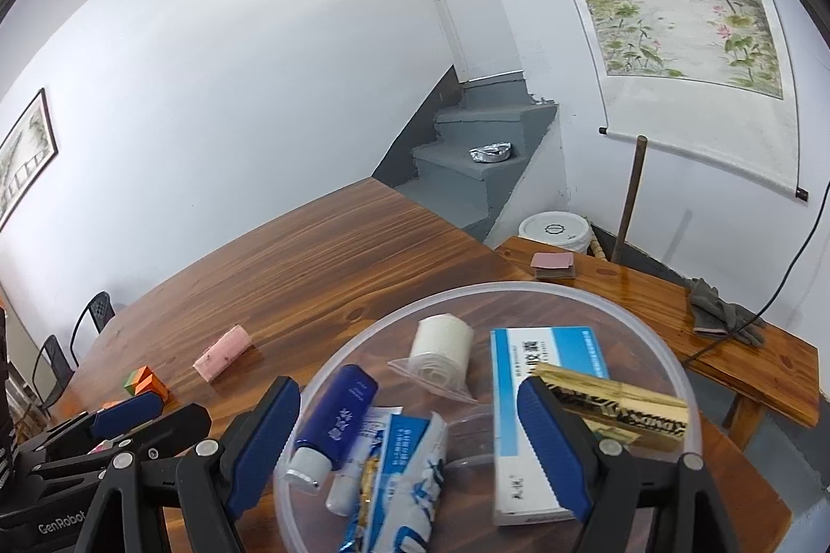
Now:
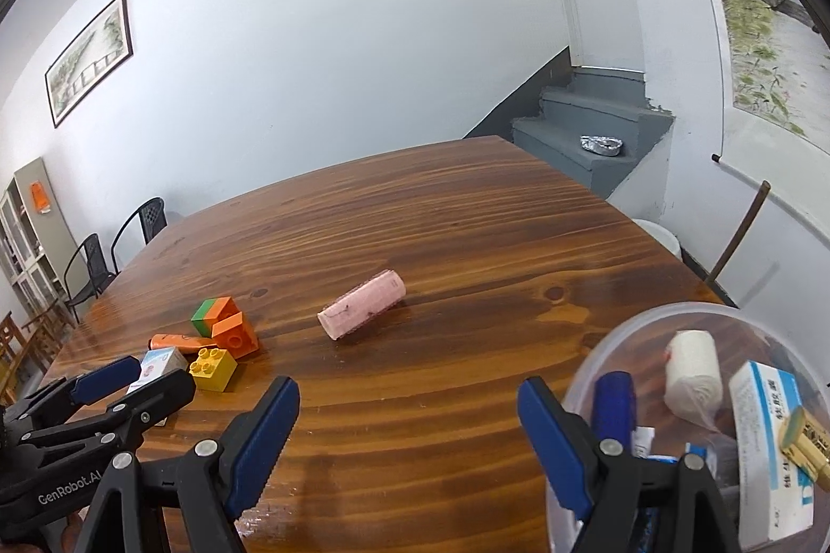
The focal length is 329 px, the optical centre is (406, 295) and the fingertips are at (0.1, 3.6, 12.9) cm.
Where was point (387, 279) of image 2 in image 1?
[234, 332]
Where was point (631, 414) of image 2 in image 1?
[355, 399]
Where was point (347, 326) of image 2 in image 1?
[212, 370]
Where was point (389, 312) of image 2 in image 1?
[243, 355]
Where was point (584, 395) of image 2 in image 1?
[317, 388]
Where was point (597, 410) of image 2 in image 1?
[324, 400]
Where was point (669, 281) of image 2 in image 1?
[470, 273]
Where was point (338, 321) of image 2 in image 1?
[205, 368]
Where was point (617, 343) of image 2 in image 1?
[360, 342]
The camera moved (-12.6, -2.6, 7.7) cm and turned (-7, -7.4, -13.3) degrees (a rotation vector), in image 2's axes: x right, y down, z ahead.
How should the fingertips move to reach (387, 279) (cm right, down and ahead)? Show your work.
Match in image 1: (234, 332)
Lens distortion: too large to triangulate
Estimated depth ≈ 26.1 cm
Right of the camera = (x - centre x) * depth / focal length = (387 - 406) * 26.1 / 329 = -1.5 cm
Down from the camera = (y - centre y) * depth / focal length = (279 - 295) * 26.1 / 329 = -1.3 cm
Offset = (right, down, depth) - fingertips = (-1.5, -1.3, 26.1) - (0.1, 3.6, 12.9) = (-1.6, -4.9, 13.2) cm
Would the fingertips close on that exact spot? no
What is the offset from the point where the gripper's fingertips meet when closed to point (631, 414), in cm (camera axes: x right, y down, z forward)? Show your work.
Match in image 1: (355, 399)
Lens distortion: too large to triangulate
Estimated depth ≈ 12.1 cm
Right of the camera ≈ 10.6 cm
Down from the camera ≈ 5.6 cm
Offset = (right, down, depth) - fingertips = (10.6, 5.6, 12.1) - (0.1, 3.6, 12.9) = (10.5, 2.0, -0.8) cm
Would the fingertips close on that exact spot? no
